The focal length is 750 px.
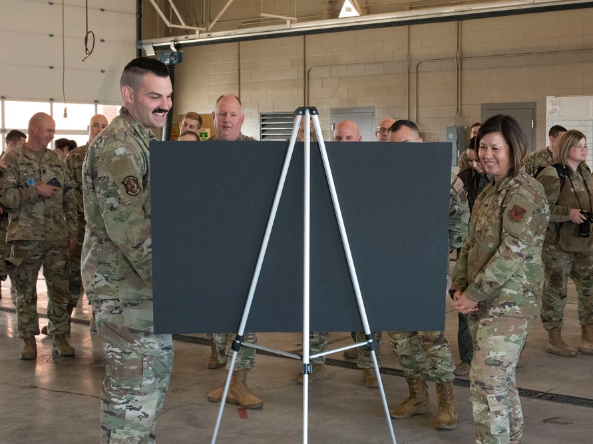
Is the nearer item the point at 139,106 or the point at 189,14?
the point at 139,106

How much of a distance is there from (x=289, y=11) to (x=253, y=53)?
1.26 metres

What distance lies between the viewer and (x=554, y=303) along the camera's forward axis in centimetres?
583

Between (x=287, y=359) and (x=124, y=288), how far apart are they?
312 centimetres

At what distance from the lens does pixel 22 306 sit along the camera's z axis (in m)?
5.78

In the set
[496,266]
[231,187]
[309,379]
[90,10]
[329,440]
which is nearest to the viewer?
[231,187]

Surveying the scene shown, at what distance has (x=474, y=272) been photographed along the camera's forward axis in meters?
3.35

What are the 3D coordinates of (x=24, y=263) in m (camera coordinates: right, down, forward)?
(-2.09, 0.32, 5.77)

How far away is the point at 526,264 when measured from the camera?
328 cm

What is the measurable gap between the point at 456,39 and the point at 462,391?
939 centimetres

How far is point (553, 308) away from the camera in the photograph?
19.2 feet

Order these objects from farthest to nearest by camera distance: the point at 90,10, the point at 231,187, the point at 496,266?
the point at 90,10 > the point at 496,266 > the point at 231,187

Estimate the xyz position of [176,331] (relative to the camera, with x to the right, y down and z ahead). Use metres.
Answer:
(-0.42, 0.38, 2.63)

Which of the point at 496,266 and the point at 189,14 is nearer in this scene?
the point at 496,266

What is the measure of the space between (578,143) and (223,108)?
2.62 metres

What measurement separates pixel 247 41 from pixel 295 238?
13.3 m

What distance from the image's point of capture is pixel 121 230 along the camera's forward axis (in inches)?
108

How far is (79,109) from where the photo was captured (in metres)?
16.3

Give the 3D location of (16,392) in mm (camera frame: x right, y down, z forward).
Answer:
(-1835, 1121, 4924)

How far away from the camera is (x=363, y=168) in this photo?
2570mm

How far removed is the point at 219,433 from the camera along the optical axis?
162 inches

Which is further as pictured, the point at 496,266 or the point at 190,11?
the point at 190,11

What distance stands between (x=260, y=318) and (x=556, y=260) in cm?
374
